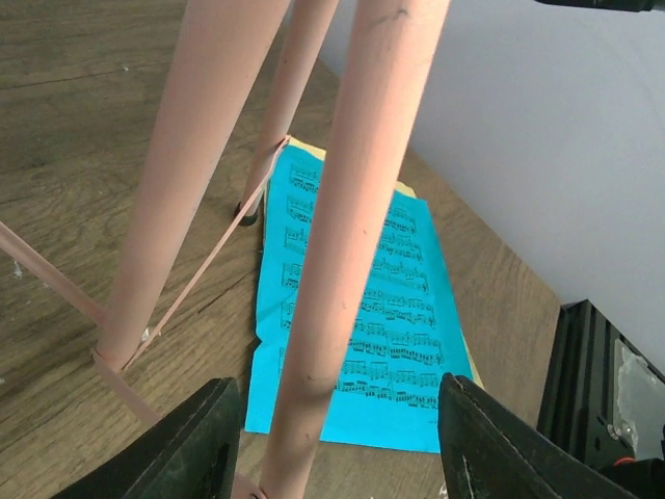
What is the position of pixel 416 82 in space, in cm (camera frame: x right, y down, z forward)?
(1.4, -2.9, 7.0)

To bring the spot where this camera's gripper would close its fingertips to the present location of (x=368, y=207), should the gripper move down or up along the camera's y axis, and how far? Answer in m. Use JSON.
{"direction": "up", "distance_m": 0.043}

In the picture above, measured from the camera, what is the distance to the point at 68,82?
1.128 feet

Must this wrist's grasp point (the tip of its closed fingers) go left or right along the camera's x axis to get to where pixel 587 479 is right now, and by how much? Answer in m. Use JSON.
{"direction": "right", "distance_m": 0.032}

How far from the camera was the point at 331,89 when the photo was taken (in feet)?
1.89

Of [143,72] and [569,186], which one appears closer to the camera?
[143,72]

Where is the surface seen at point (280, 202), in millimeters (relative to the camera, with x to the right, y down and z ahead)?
(-54, -48, 388)

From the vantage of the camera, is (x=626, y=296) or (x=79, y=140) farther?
(x=626, y=296)

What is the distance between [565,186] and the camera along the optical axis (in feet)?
1.83

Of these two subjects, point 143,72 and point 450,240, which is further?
point 450,240

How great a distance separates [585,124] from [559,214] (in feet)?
0.42

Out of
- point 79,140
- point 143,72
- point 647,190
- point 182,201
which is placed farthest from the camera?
point 647,190

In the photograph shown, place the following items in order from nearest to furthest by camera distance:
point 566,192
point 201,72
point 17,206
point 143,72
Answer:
point 201,72 → point 17,206 → point 143,72 → point 566,192

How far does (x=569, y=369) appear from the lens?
496 mm

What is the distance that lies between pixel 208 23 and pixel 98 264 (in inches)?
8.86

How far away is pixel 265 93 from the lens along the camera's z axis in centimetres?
48.6

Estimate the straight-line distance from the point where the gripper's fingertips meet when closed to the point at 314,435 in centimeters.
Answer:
1.2

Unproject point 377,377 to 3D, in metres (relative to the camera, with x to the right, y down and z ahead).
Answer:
(0.034, 0.103, 0.337)

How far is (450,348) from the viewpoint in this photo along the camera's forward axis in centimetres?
39.2

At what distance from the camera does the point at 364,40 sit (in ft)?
0.22

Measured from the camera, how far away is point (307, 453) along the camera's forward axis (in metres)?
0.10

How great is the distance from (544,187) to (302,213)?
1.230ft

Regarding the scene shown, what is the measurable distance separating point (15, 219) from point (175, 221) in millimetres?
200

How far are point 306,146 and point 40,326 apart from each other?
31.4cm

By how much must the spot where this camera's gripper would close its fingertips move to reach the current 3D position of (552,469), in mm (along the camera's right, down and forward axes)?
(29, -5, -40)

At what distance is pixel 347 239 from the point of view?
0.255 feet

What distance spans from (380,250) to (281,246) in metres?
0.12
